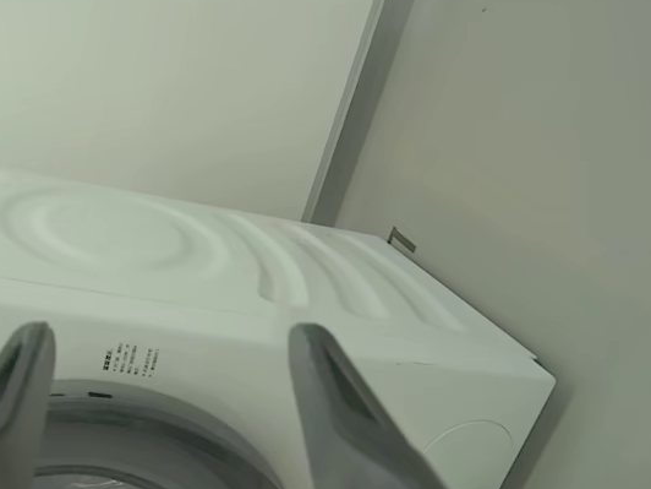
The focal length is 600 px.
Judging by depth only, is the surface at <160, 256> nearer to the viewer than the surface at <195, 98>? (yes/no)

Yes.

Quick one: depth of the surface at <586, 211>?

68.1 centimeters.

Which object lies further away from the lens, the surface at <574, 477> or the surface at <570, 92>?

The surface at <570, 92>.

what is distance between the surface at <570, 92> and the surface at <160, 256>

46.1 centimeters.

